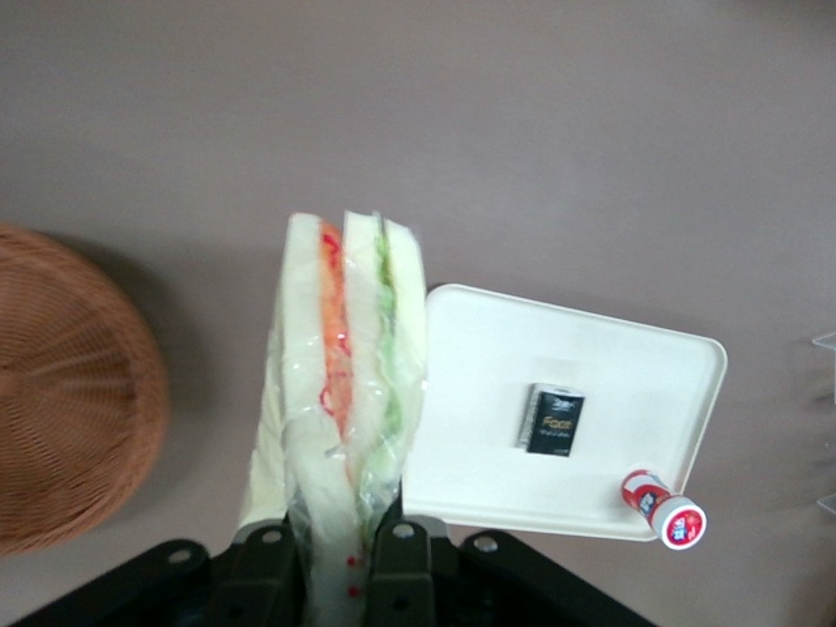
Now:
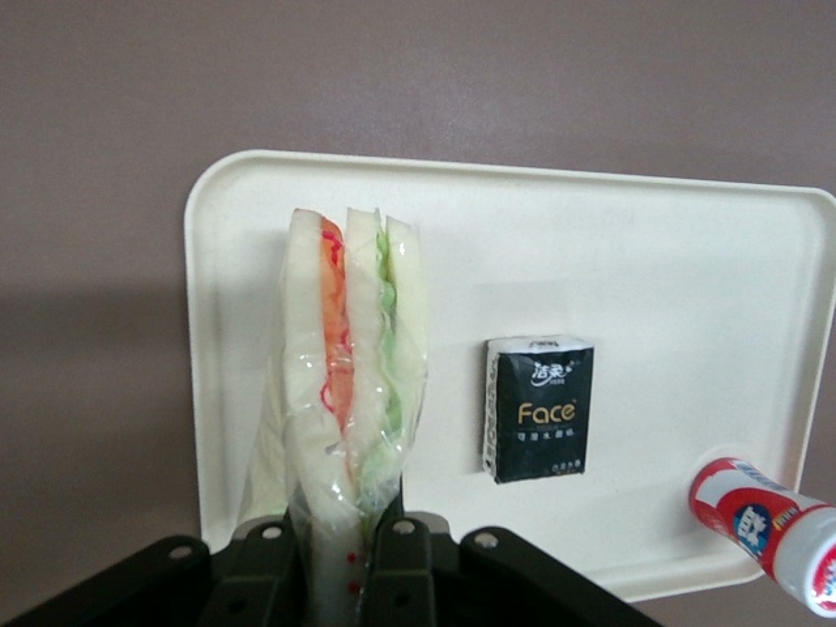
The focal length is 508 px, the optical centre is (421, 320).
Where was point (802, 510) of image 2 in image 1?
[670, 496]
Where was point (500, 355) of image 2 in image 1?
[540, 392]
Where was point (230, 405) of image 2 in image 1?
hidden
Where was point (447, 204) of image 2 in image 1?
[529, 316]
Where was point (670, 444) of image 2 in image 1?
[616, 455]
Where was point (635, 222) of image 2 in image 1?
[618, 339]
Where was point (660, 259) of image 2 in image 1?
[627, 359]
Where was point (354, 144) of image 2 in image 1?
[494, 283]
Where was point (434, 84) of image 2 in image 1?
[535, 261]
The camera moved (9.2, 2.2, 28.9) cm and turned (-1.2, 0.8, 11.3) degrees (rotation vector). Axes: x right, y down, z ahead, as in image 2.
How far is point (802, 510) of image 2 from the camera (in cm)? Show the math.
Same point in image 1: (670, 496)
Lens distortion: small
Without the rotation = (670, 496) rotated by (1.2, -0.8, -11.3) degrees = (688, 432)
Disparity in x = 688 - 802 = -114 px
Pixels from centre = 688 - 421 = 267 px
Depth = (focal length × move right - pixels from centre × move ahead) / disparity = (508 × 9.2 - 267 × 28.9) / (-114) = (4673.6 - 7716.3) / (-114) = -3042.7 / (-114) = 26.7 cm
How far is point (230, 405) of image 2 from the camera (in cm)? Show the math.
Same point in image 1: hidden, so can't triangulate
Depth by eye ≈ 25.5 cm
